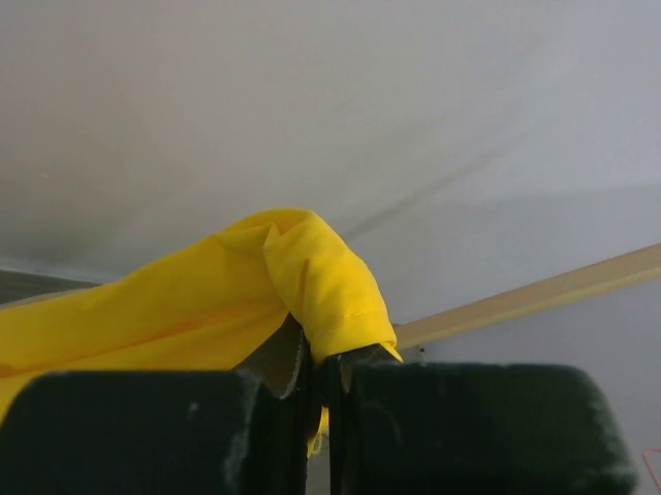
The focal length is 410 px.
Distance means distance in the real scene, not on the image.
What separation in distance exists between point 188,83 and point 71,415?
0.28 m

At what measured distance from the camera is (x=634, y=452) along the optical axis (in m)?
0.78

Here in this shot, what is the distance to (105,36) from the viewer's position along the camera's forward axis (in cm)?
23.2

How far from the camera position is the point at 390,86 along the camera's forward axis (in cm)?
30.5

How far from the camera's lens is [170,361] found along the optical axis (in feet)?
0.48

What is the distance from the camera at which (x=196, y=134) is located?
31.6 centimetres

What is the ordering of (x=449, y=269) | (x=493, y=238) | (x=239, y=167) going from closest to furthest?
(x=239, y=167) < (x=493, y=238) < (x=449, y=269)

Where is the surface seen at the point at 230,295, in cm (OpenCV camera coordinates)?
(-3.5, 1.6, 14.2)

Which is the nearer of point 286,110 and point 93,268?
point 286,110

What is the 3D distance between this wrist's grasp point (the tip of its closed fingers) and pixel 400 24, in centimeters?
20.2

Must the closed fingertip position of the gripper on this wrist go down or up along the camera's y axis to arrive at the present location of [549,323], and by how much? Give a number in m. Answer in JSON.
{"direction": "down", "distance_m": 0.151}

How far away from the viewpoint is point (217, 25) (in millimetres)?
238

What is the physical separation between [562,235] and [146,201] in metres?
0.61

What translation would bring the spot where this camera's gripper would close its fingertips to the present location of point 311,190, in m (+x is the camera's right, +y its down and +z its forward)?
(-0.017, -0.079, 0.266)

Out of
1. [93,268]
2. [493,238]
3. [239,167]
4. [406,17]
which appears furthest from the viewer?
[493,238]

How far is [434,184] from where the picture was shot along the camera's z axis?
0.44 m

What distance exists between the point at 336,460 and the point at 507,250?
0.67 m

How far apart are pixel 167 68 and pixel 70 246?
0.27 m

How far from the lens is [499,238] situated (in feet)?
2.02

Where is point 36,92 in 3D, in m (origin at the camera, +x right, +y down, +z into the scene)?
(-0.189, -0.101, 0.257)

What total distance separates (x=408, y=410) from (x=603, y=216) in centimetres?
69.8

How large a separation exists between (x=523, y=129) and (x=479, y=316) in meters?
0.18

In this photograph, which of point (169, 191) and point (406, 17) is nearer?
point (406, 17)

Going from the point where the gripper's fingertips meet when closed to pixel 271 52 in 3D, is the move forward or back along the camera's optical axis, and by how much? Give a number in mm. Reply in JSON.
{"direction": "forward", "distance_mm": 111}

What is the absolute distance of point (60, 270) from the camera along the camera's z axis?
471 millimetres

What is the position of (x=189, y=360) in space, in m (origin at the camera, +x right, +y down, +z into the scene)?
(-0.051, 0.040, 0.145)

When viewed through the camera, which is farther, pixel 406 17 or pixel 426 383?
pixel 406 17
